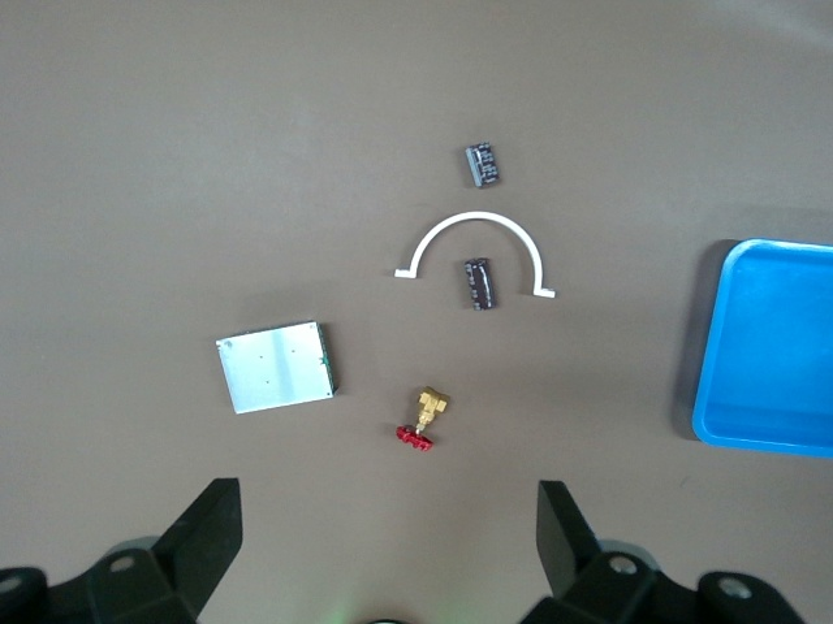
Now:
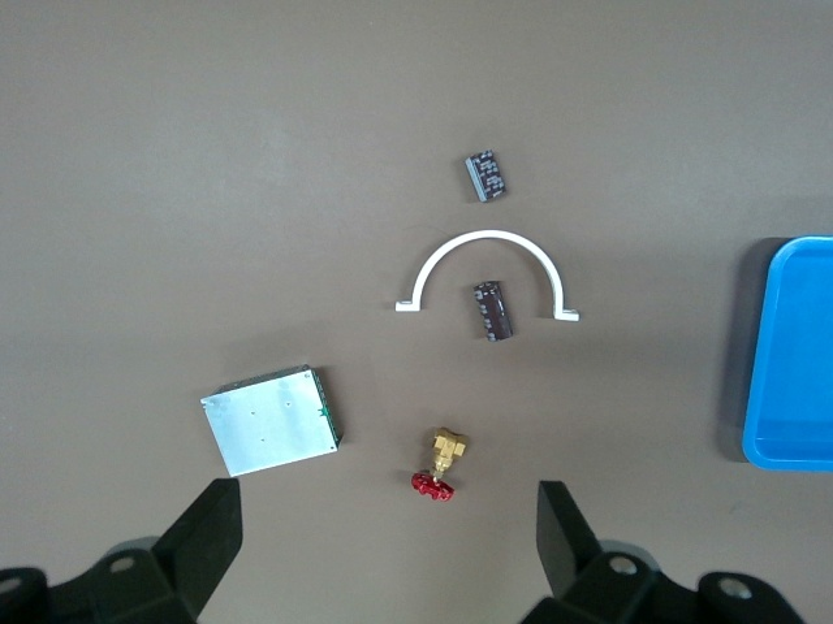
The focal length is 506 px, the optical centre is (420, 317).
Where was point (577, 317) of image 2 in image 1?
[553, 295]
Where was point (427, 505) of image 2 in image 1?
[409, 454]
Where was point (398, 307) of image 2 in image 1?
[397, 275]
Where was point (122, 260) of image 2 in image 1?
[159, 214]
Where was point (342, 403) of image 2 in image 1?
[341, 356]
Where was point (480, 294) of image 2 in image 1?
[470, 267]
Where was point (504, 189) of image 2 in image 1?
[497, 177]
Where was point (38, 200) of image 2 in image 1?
[91, 155]
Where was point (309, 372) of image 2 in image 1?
[314, 324]
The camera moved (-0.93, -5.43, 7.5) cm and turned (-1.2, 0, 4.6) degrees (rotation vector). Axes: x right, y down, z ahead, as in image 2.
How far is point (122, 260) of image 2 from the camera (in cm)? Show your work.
In image 1: (159, 214)
Lens distortion: small
With the camera's turn undone = (159, 214) rotated by (1.2, 0, -4.6) degrees = (150, 224)
Shift in y = 224 - 260 = -36 px
Pixels from centre = 224 - 317 = -93 px
Depth = (focal length * move down - pixels from centre * move ahead) / shift = (506 * (-5.43) - (-93) * 7.5) / (-36) = (-2747.58 - (-697.5)) / (-36) = -2050.08 / (-36) = 56.9 cm
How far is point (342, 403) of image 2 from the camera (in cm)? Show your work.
In image 1: (341, 356)
Lens distortion: small
With the camera's turn undone = (341, 356) rotated by (1.2, 0, -4.6) degrees = (344, 352)
Shift in y = 352 - 403 = -51 px
Pixels from centre = 352 - 317 = 35 px
Depth = (focal length * move down - pixels from centre * move ahead) / shift = (506 * (-5.43) - 35 * 7.5) / (-51) = (-2747.58 - 262.5) / (-51) = -3010.08 / (-51) = 59.0 cm
